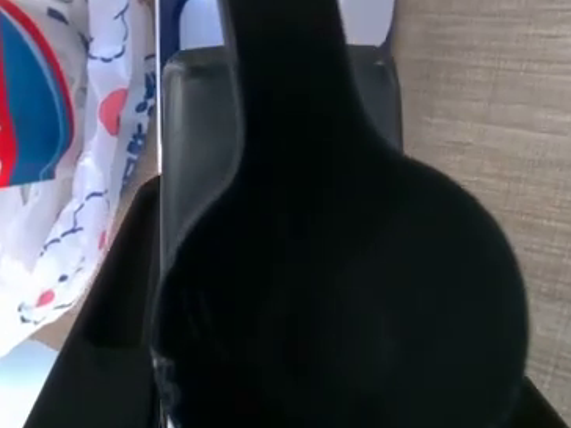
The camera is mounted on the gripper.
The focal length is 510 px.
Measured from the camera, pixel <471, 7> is 21.2 centimetres away.
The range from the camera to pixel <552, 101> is 20.0 centimetres.
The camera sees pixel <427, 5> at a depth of 21.9 centimetres.
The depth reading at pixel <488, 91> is 20.9 centimetres.
